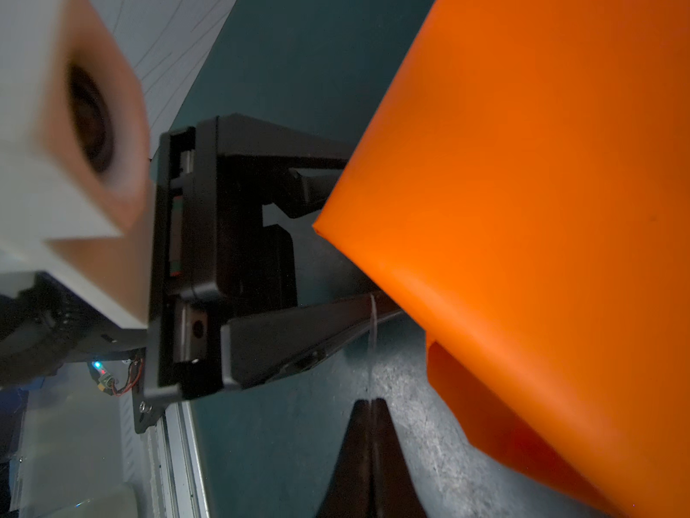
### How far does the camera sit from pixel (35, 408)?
0.588 m.

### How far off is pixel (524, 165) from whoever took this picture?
0.064 m.

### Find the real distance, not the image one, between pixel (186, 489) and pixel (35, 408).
0.560 m.

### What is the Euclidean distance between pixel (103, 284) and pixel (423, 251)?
0.082 m.

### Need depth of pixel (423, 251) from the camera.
0.073 m.

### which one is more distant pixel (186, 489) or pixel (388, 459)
Pixel (186, 489).

